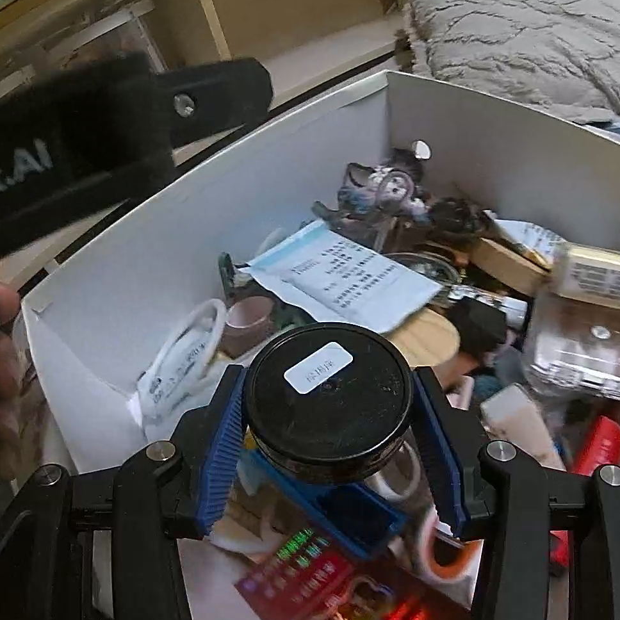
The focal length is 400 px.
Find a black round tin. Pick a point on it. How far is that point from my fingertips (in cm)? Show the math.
Where the fingertips would meet: pixel (334, 383), depth ≈ 12.9 cm
Black round tin: pixel (332, 431), depth ≈ 9.4 cm
Forward = object depth - fingertip depth = 9.4 - 12.9 = -3.5 cm
Right of the fingertips ≈ -0.1 cm
Down from the fingertips ≈ 0.3 cm
Straight-line distance = √(forward² + right² + down²) = √((-3.5)² + (-0.1)² + 0.3²) = 3.5 cm
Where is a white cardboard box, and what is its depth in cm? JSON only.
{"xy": [97, 318], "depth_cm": 19.7}
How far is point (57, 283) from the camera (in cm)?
17.0
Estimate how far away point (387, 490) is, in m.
0.133
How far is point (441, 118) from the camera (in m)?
0.278
